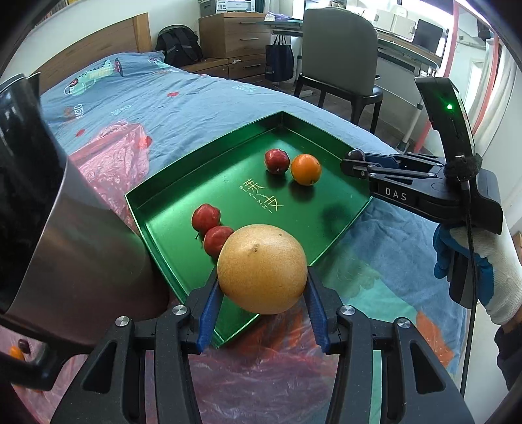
A grasp on the orange @ column 305, row 168 requires a jaw opening of about four centimetres.
